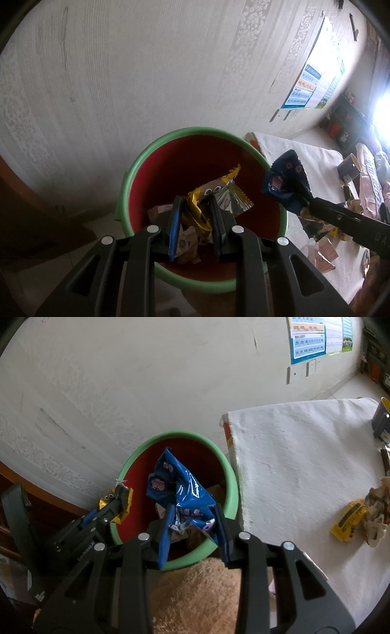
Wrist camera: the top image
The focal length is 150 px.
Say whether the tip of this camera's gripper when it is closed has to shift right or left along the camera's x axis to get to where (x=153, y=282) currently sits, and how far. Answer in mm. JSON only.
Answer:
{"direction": "left", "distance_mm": 18}

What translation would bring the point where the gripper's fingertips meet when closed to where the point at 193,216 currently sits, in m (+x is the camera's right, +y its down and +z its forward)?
(-0.001, 0.003, -0.026)

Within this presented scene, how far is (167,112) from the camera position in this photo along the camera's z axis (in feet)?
1.11

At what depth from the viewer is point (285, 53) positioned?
32.5 centimetres

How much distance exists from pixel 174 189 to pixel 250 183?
156 mm

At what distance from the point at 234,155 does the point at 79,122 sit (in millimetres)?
314

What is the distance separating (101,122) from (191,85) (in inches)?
8.47

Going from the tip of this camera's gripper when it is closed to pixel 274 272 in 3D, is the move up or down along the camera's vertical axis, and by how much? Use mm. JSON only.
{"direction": "down", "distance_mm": 18}

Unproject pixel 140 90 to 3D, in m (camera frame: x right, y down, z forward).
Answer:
(-0.109, -0.146, 0.256)

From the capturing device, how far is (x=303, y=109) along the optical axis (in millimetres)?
814

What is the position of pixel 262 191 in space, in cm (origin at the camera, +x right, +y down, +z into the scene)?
(6.6, 2.7, 13.6)

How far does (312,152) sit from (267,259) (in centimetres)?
46.0

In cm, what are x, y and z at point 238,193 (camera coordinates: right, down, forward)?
(3.5, 2.4, 11.9)

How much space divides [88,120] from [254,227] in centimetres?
37.7

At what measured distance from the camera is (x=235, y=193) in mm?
118

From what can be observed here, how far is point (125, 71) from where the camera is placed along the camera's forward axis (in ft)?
0.68

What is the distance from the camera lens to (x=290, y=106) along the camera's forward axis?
66.1 cm

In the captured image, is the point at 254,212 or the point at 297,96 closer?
the point at 254,212

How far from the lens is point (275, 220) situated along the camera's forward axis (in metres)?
0.20

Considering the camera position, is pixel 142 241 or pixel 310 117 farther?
pixel 310 117

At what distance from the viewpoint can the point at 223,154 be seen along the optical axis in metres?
0.27

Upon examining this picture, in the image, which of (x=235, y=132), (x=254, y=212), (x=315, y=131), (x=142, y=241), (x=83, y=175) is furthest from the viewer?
(x=315, y=131)

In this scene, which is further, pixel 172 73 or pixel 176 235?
pixel 172 73

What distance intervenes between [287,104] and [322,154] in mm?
372

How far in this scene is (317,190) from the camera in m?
0.28

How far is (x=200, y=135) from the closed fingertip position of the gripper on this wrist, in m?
0.14

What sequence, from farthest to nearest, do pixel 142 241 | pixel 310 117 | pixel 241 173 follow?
pixel 310 117 > pixel 241 173 > pixel 142 241
